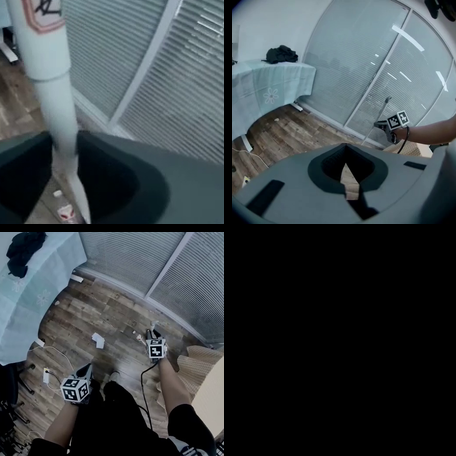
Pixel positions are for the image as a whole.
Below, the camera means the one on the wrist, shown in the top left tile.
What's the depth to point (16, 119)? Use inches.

It's about 31 in away.

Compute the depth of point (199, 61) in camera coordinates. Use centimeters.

That's 50 cm.

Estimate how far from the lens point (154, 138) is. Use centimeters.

Its depth is about 80 cm.

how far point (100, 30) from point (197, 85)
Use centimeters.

Straight line: 44 cm.

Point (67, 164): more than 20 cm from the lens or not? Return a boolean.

False

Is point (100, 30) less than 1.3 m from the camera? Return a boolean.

True

